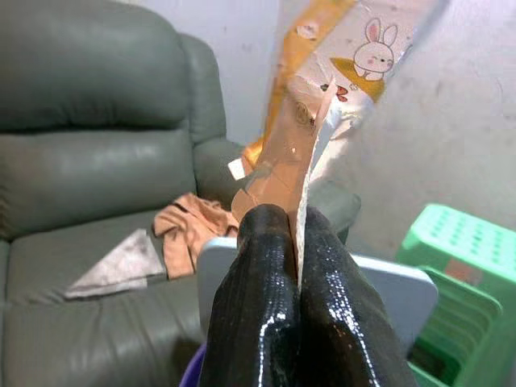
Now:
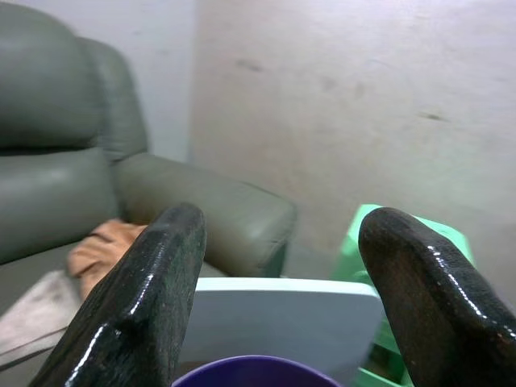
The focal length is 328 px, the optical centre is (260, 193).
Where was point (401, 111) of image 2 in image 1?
[483, 111]
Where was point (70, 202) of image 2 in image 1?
[157, 175]
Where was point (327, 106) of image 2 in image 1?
[402, 103]
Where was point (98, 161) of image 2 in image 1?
[183, 142]
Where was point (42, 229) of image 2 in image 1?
[134, 195]
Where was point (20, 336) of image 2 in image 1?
[116, 275]
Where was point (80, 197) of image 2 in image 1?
[165, 171]
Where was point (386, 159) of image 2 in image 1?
[461, 160]
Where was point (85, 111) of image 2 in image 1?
[177, 97]
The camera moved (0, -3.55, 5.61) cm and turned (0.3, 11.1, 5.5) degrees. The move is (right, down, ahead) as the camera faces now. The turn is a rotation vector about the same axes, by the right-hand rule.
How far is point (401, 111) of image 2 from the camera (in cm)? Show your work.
In image 1: (483, 111)
Lens distortion: small
Without the rotation = (483, 111) rotated by (-0.3, -11.1, -5.5) degrees = (392, 105)
Shift in x = 392 - 401 = -9 px, too small to triangulate
Depth ≈ 91.8 cm
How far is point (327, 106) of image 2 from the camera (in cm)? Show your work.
In image 1: (402, 103)
Lens distortion: small
Without the rotation = (402, 103) rotated by (-0.3, -11.1, -5.5) degrees = (323, 101)
Shift in y = 101 - 106 = -5 px, too small to triangulate
Depth ≈ 105.3 cm
